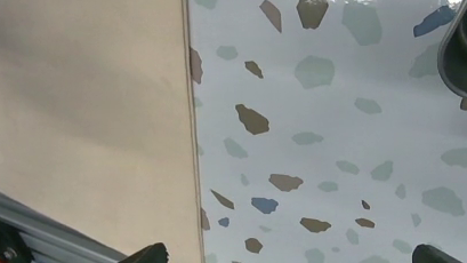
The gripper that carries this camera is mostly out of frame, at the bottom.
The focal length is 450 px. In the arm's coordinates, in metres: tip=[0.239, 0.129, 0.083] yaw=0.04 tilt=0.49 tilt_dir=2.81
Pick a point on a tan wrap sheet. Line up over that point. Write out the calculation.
Tan wrap sheet: at (59, 9)
Going straight down, the gripper lands at: (367, 138)
Gap right in the image ≈ -0.171 m
Gap up in the image ≈ 0.036 m
Image right, in the arm's axes = (cos(yaw), sin(yaw)) = (cos(0.04), sin(0.04)) = (0.999, 0.040)
Image up, in the arm's axes = (-sin(yaw), cos(yaw)) = (-0.040, 0.999)
Move = gap right · image right + gap up · image up = -0.171 · (0.999, 0.040) + 0.036 · (-0.040, 0.999) = (-0.172, 0.029) m
New position = tip + move = (0.239, 0.129) + (-0.172, 0.029) = (0.067, 0.158) m
Length of the move = √((-0.172)² + 0.029²) = 0.174 m
Already lined up (within 0.02 m)? 0.174 ≥ 0.02, so no
